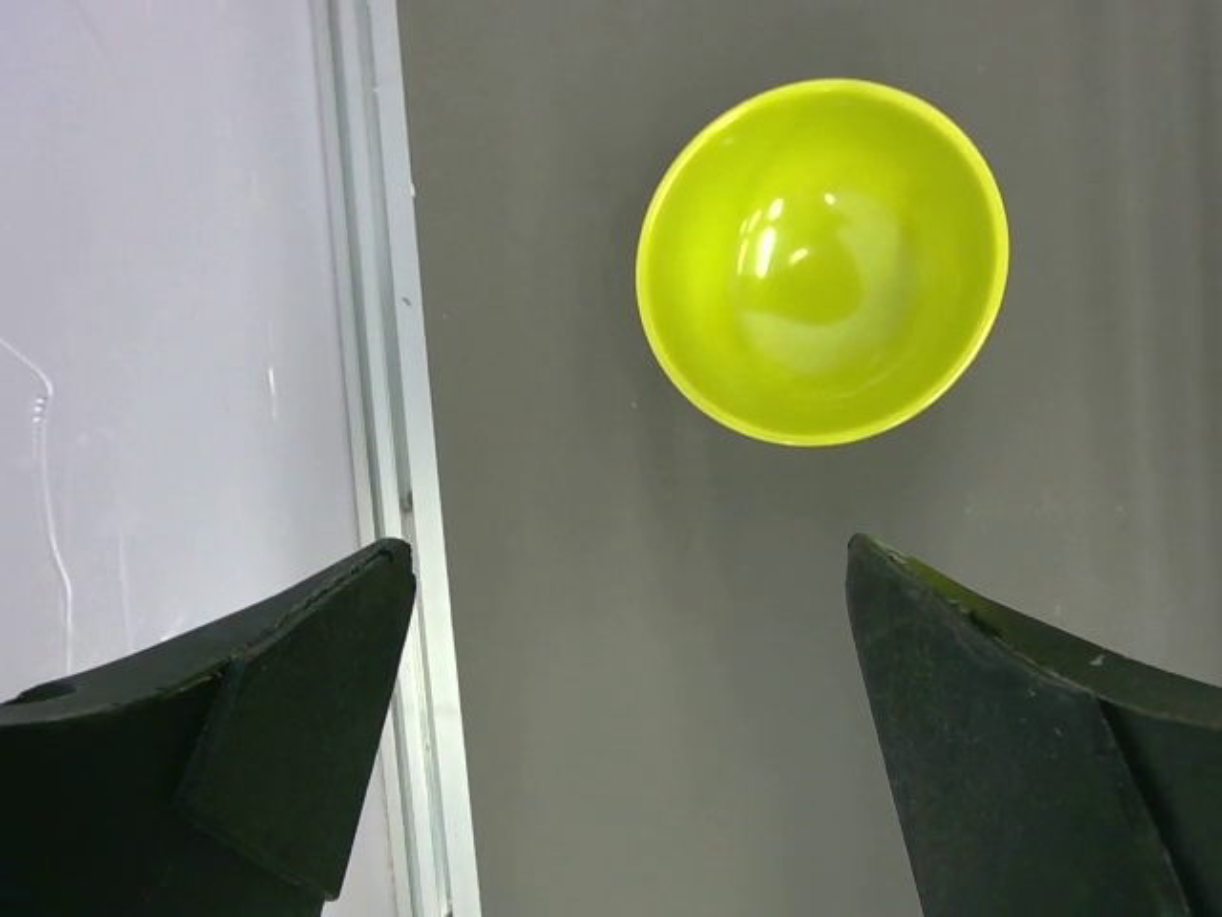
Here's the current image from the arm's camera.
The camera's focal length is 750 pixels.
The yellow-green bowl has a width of 0.111 m.
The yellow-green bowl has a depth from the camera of 0.259 m.
